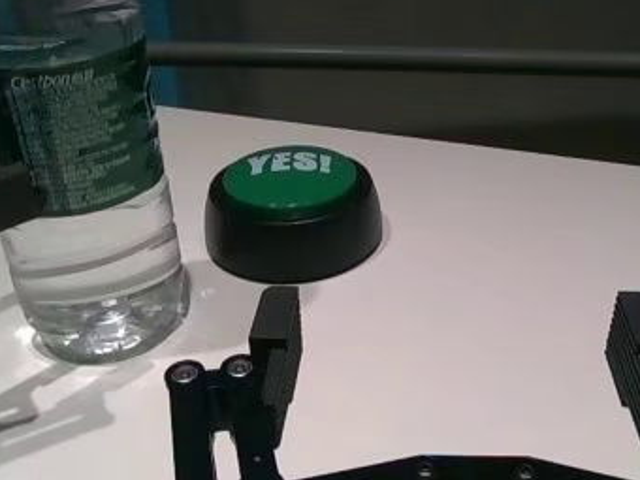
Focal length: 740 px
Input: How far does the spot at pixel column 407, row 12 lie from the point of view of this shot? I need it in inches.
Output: I'd say 35.2 in.
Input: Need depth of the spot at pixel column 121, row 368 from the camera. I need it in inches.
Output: Roughly 11.9 in from the viewpoint.
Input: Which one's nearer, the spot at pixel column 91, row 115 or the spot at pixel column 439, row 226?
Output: The spot at pixel column 91, row 115 is nearer.
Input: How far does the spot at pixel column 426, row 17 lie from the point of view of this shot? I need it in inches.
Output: That's 35.1 in.
